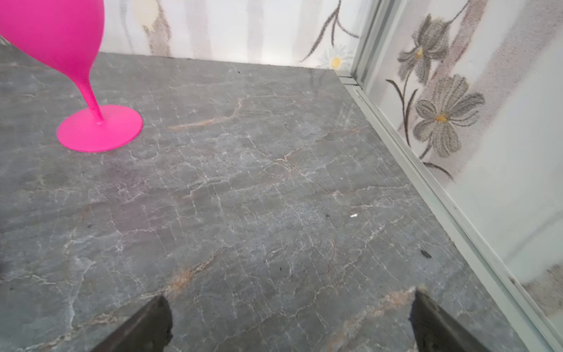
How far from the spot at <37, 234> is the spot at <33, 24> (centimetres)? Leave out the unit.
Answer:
13.4
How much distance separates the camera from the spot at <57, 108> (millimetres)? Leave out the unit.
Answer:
272
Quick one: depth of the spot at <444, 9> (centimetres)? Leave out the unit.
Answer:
33.0
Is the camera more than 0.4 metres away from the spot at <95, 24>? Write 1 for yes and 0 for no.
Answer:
0
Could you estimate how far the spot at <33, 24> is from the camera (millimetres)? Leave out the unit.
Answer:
160
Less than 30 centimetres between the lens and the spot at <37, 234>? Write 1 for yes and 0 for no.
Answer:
1
